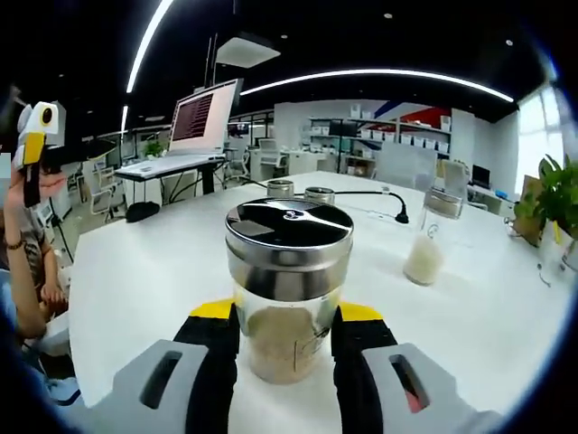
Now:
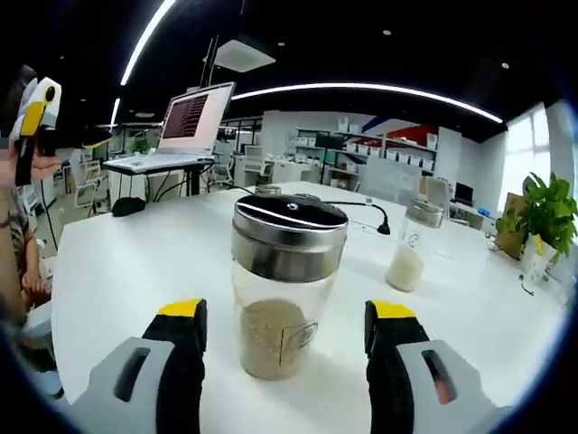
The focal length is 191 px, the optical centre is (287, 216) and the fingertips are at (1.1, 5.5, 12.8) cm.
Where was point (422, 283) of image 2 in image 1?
[441, 276]
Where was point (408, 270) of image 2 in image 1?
[427, 263]
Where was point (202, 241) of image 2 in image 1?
[217, 242]
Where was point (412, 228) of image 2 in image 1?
[430, 218]
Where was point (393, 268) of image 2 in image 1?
[411, 261]
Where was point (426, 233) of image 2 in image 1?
[445, 223]
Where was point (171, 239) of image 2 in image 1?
[185, 242]
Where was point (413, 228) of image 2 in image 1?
[431, 218]
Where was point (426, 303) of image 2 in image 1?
[445, 297]
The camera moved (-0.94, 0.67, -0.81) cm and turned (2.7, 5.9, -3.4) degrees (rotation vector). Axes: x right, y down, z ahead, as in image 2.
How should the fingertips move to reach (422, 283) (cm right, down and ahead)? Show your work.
Same point in image 1: (441, 276)
Lens distortion: too large to triangulate
Depth ≈ 23.6 cm
Right of the camera ≈ 21.7 cm
Down from the camera ≈ 10.7 cm
From the fingertips = (right, down, depth) − fingertips = (21.7, 10.7, 23.6) − (1.1, 5.5, 12.8) = (20.6, 5.2, 10.8) cm
If I closed now, would that point be between the fingertips? no
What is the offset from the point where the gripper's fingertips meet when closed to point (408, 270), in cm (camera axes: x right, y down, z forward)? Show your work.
Same point in image 1: (427, 263)
Lens distortion: too large to triangulate
Depth ≈ 21.5 cm
Right of the camera ≈ 16.6 cm
Down from the camera ≈ 7.4 cm
From the fingertips = (right, down, depth) − fingertips = (16.6, 7.4, 21.5) − (1.1, 5.5, 12.8) = (15.5, 1.9, 8.7) cm
If I closed now, would that point be between the fingertips? no
